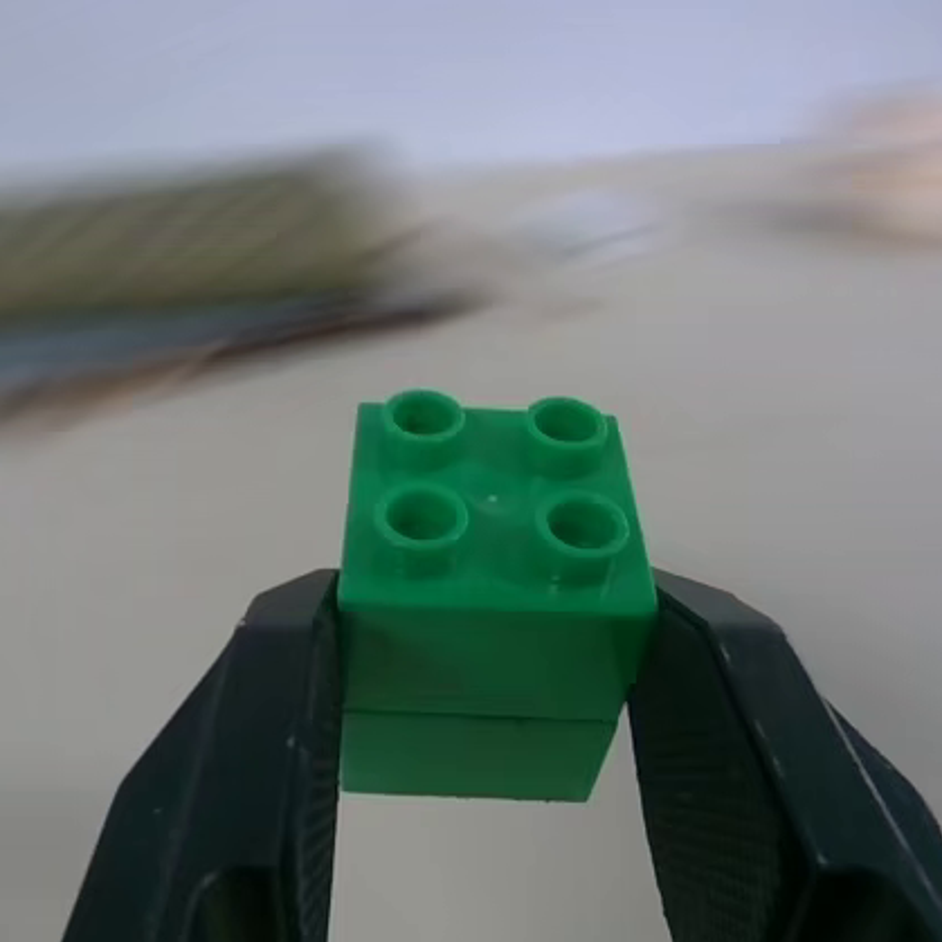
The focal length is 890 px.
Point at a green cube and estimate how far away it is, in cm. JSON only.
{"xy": [497, 590], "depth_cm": 8.7}
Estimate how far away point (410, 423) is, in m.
0.101
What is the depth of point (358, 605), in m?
0.086
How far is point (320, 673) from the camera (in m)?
0.076
